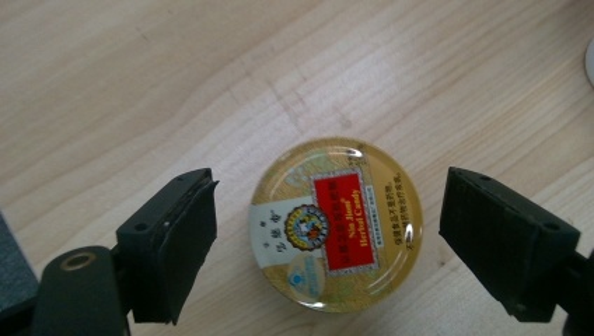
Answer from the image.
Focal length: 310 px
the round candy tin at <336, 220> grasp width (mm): 65
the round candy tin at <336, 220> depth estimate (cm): 11.5
